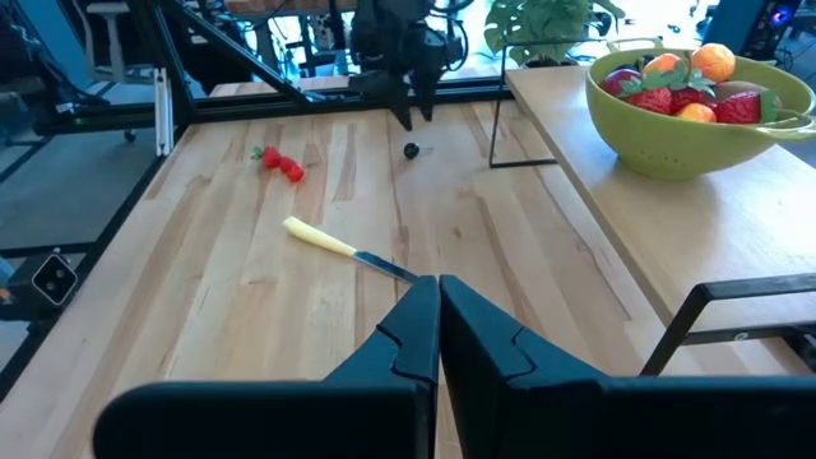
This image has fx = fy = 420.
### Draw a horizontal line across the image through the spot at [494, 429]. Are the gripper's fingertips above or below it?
Above.

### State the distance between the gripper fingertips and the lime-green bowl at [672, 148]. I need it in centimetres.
26.7 cm.

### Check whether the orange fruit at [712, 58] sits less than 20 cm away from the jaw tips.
Nope.

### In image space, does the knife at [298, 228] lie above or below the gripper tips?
Above.

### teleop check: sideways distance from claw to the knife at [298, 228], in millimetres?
Left by 144 mm.

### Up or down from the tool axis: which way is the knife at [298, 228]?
Down.

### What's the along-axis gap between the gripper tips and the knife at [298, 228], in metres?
0.387 m.

